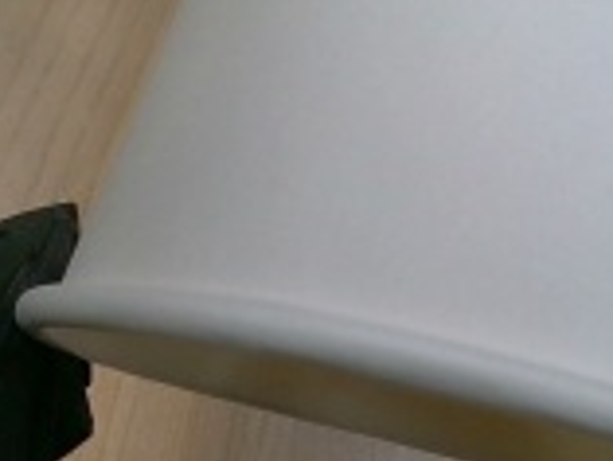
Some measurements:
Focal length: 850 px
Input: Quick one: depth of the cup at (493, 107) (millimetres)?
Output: ~55 mm
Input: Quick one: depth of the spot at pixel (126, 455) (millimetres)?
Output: ~193 mm
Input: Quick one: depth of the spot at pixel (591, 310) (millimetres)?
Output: ~52 mm
